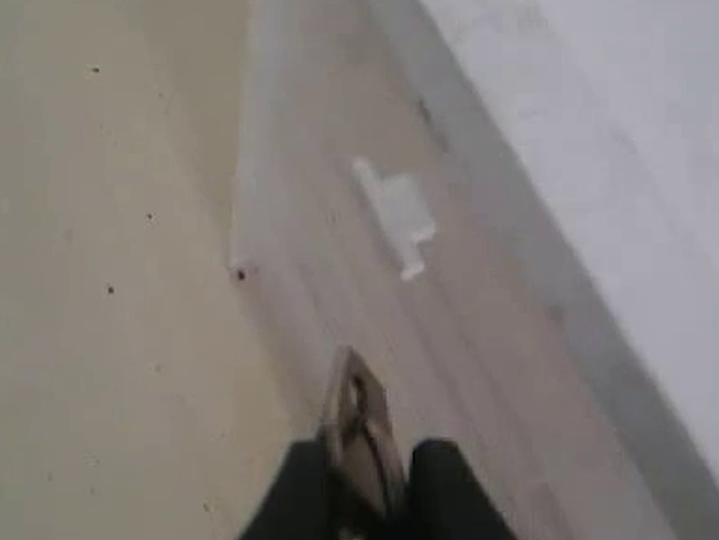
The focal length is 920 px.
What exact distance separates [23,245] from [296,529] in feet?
0.984

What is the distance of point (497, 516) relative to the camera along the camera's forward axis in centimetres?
9.8

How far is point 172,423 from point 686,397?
0.804ft

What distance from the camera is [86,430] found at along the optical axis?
0.333m

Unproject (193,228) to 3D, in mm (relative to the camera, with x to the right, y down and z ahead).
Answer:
(-68, -17, 378)

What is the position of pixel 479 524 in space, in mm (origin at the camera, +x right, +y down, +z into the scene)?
(12, 26, 95)

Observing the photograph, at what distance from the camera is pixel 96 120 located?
1.297ft

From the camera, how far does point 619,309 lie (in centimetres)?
13.1

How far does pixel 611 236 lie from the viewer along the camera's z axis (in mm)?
136

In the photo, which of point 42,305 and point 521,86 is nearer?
point 521,86

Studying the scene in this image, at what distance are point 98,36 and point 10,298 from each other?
0.435 ft

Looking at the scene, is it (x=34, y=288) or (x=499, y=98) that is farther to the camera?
(x=34, y=288)

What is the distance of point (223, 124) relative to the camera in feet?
1.325

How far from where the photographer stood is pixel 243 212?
0.362 meters

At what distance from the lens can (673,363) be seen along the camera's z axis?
127 millimetres

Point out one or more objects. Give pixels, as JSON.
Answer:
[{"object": "keys", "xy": [355, 415]}]

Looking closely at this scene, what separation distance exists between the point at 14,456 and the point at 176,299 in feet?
0.265

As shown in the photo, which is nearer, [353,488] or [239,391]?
[353,488]
